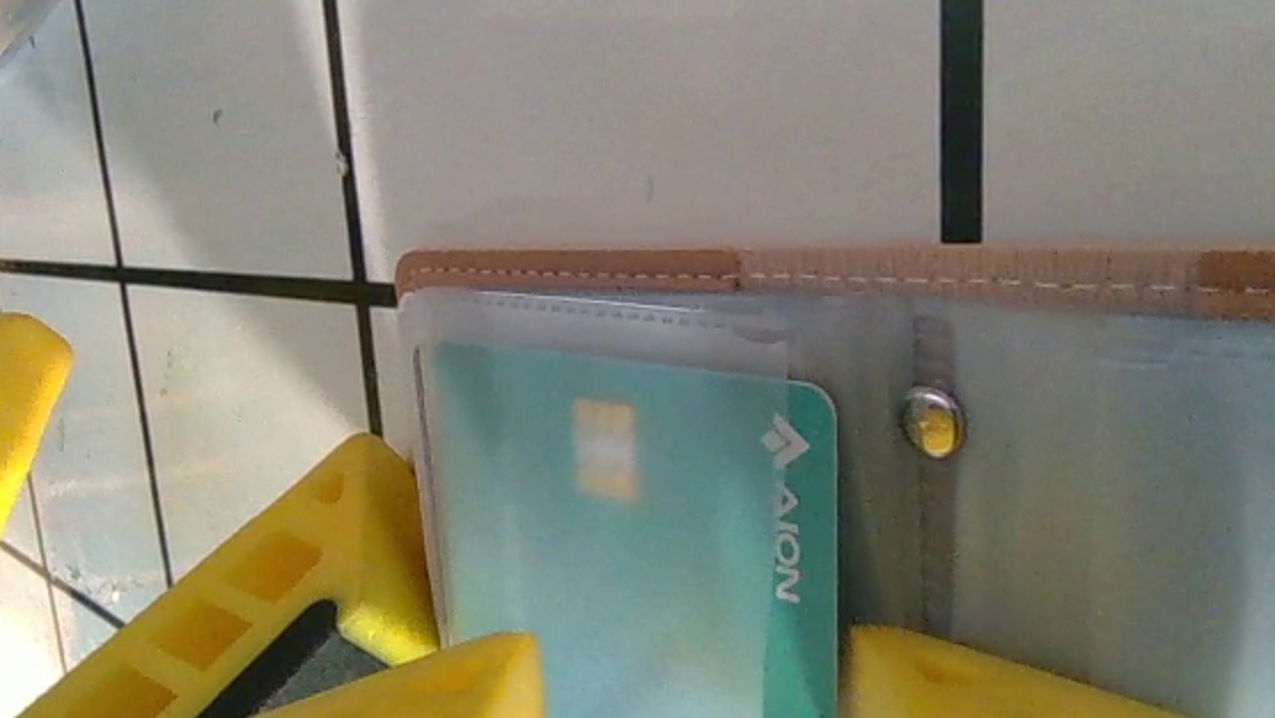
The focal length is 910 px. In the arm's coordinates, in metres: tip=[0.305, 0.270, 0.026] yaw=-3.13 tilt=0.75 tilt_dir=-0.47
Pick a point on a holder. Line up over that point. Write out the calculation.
Holder: at (1131, 473)
Spot straight below the gripper: (720, 658)
Gap right in the picture ≈ 0.038 m
Gap up in the picture ≈ 0.026 m
Picture right, in the arm's axes = (cos(yaw), sin(yaw)) = (cos(-3.13), sin(-3.13)) = (-1.000, -0.012)
Picture up, in the arm's axes = (-sin(yaw), cos(yaw)) = (0.012, -1.000)
Move = gap right * picture right + gap up * picture up = 0.038 * (-1.000, -0.012) + 0.026 * (0.012, -1.000) = (-0.038, -0.026) m
New position = tip + move = (0.305, 0.270) + (-0.038, -0.026) = (0.267, 0.244) m
Distance to move = sqrt((-0.038)^2 + (-0.026)^2) = 0.046 m
Lined up before the move (within 0.02 m)? 0.046 >= 0.02, so no
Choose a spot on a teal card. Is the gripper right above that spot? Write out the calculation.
Teal card: at (629, 565)
Spot straight below the gripper: (720, 658)
Gap right in the picture ≈ -0.012 m
Gap up in the picture ≈ 0.008 m
Picture right, in the arm's axes = (cos(yaw), sin(yaw)) = (cos(-3.13), sin(-3.13)) = (-1.000, -0.012)
Picture up, in the arm's axes = (-sin(yaw), cos(yaw)) = (0.012, -1.000)
Move = gap right * picture right + gap up * picture up = -0.012 * (-1.000, -0.012) + 0.008 * (0.012, -1.000) = (0.012, -0.008) m
New position = tip + move = (0.305, 0.270) + (0.012, -0.008) = (0.317, 0.262) m
Distance to move = sqrt(0.012^2 + (-0.008)^2) = 0.014 m
Lined up (within 0.02 m)? 0.014 < 0.02, so yes
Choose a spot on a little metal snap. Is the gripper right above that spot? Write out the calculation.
Little metal snap: at (929, 423)
Spot straight below the gripper: (720, 658)
Gap right in the picture ≈ 0.021 m
Gap up in the picture ≈ 0.028 m
Picture right, in the arm's axes = (cos(yaw), sin(yaw)) = (cos(-3.13), sin(-3.13)) = (-1.000, -0.012)
Picture up, in the arm's axes = (-sin(yaw), cos(yaw)) = (0.012, -1.000)
Move = gap right * picture right + gap up * picture up = 0.021 * (-1.000, -0.012) + 0.028 * (0.012, -1.000) = (-0.021, -0.028) m
New position = tip + move = (0.305, 0.270) + (-0.021, -0.028) = (0.284, 0.242) m
Distance to move = sqrt((-0.021)^2 + (-0.028)^2) = 0.035 m
Lined up (within 0.02 m)? 0.035 >= 0.02, so no
